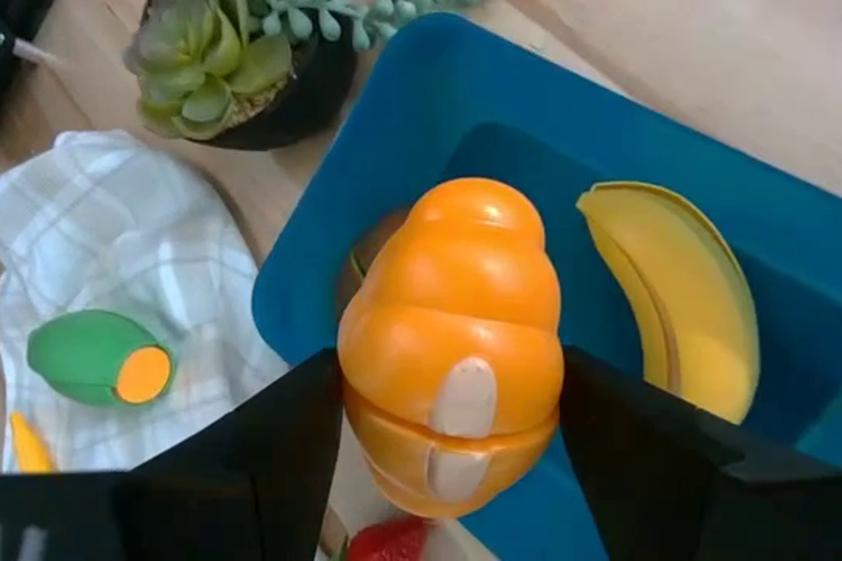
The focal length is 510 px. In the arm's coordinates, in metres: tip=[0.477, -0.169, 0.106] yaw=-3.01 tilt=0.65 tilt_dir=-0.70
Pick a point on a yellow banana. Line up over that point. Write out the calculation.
Yellow banana: pixel (663, 248)
Spot straight below the gripper: (457, 367)
Offset right in the image ≈ 0.041 m
Offset up in the image ≈ 0.034 m
Image right, in the arm's axes = (cos(yaw), sin(yaw)) = (cos(-3.01), sin(-3.01)) = (-0.991, -0.131)
Image up, in the arm's axes = (-sin(yaw), cos(yaw)) = (0.131, -0.991)
Move = offset right · image right + offset up · image up = 0.041 · (-0.991, -0.131) + 0.034 · (0.131, -0.991) = (-0.036, -0.039) m
Goal = tip + move = (0.477, -0.169) + (-0.036, -0.039) = (0.441, -0.208) m
Distance to move = √((-0.036)² + (-0.039)²) = 0.053 m
Lined up before moving (within 0.02 m)? 0.053 ≥ 0.02, so no
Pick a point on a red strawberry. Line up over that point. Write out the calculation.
Red strawberry: pixel (392, 539)
Spot straight below the gripper: (457, 367)
Offset right in the image ≈ -0.066 m
Offset up in the image ≈ -0.078 m
Image right, in the arm's axes = (cos(yaw), sin(yaw)) = (cos(-3.01), sin(-3.01)) = (-0.991, -0.131)
Image up, in the arm's axes = (-sin(yaw), cos(yaw)) = (0.131, -0.991)
Move = offset right · image right + offset up · image up = -0.066 · (-0.991, -0.131) + (-0.078) · (0.131, -0.991) = (0.055, 0.086) m
Goal = tip + move = (0.477, -0.169) + (0.055, 0.086) = (0.532, -0.083) m
Distance to move = √(0.055² + 0.086²) = 0.102 m
Lined up before moving (within 0.02 m)? 0.102 ≥ 0.02, so no
